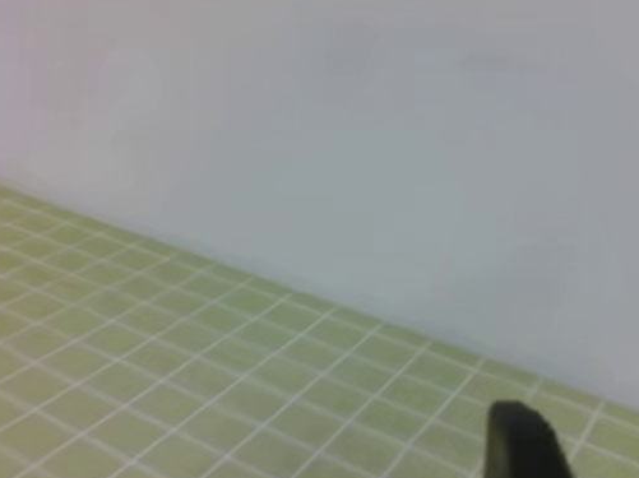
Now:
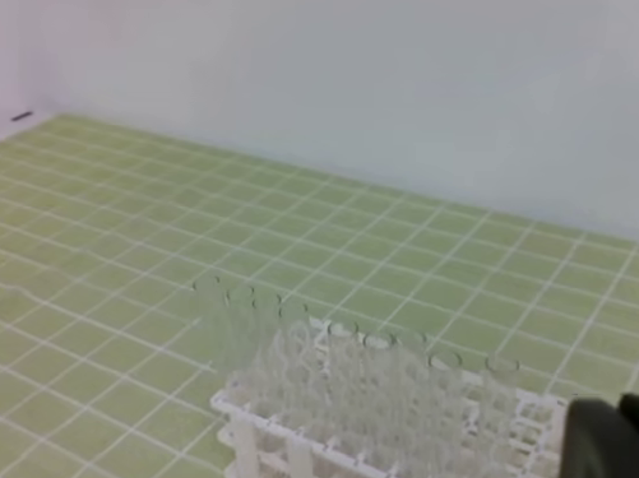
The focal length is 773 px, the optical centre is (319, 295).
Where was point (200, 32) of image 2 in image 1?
[150, 106]
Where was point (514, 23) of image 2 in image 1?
[534, 141]
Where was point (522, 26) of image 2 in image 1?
[544, 145]
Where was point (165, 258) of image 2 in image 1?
[65, 388]
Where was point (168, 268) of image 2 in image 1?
[68, 404]
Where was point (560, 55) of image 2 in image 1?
[589, 186]
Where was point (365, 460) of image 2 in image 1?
out of view
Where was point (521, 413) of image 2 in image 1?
out of view
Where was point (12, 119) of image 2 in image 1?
out of view
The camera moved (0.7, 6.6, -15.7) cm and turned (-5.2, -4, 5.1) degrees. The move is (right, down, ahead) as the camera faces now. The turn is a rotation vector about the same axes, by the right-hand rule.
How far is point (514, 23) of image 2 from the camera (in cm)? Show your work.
Same point in image 1: (534, 141)
Lens distortion: small
Corrected for the turn = (534, 141) rotated by (5.2, 4, -5.1) degrees = (581, 40)
Disparity in x = 581 - 514 = 67 px
Pixels from centre = 581 - 319 = 262 px
Depth = (focal length · move right - pixels from centre · move ahead) / disparity = (773 · 0.7 - 262 · (-15.7)) / 67 = (541.1 - (-4113.4)) / 67 = 4654.5 / 67 = 69.5 cm
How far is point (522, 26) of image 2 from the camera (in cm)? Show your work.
Same point in image 1: (544, 145)
Lens distortion: small
Corrected for the turn = (544, 145) rotated by (5.2, 4, -5.1) degrees = (592, 43)
Disparity in x = 592 - 522 = 70 px
Pixels from centre = 592 - 319 = 273 px
Depth = (focal length · move right - pixels from centre · move ahead) / disparity = (773 · 0.7 - 273 · (-15.7)) / 70 = (541.1 - (-4286.1)) / 70 = 4827.2 / 70 = 69.0 cm
